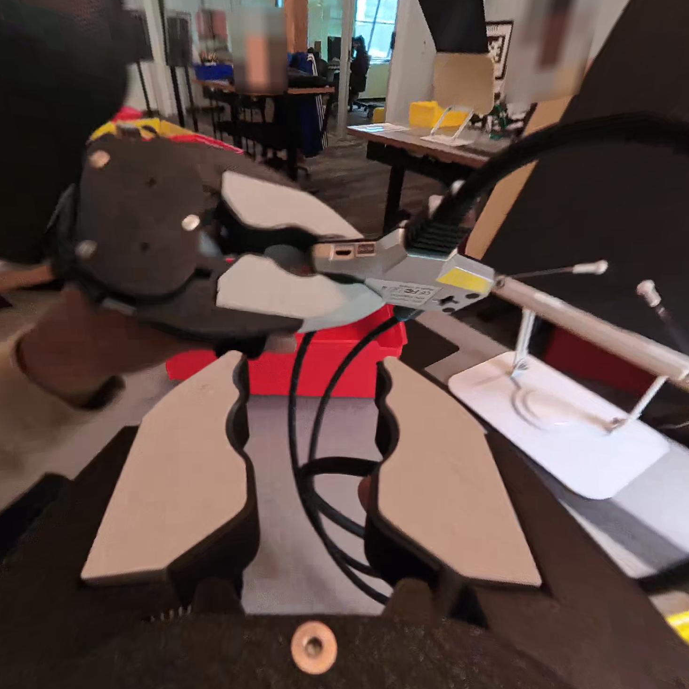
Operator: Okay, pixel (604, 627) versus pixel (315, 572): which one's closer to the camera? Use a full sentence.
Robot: Looking at pixel (604, 627) and pixel (315, 572), the camera sits closer to pixel (604, 627).
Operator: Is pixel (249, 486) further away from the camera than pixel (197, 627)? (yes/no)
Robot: yes
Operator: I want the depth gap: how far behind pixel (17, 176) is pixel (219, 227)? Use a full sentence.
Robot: The camera's distance to pixel (219, 227) is greater than its distance to pixel (17, 176) by 3.0 inches.
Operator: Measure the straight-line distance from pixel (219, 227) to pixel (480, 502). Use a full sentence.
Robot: The actual distance between pixel (219, 227) and pixel (480, 502) is close to 6.5 inches.
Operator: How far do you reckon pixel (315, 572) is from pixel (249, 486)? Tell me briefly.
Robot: Straight-line distance, pixel (315, 572) to pixel (249, 486): 12.1 inches.
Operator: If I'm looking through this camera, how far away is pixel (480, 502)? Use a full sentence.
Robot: The range from the camera to pixel (480, 502) is 2.9 inches.
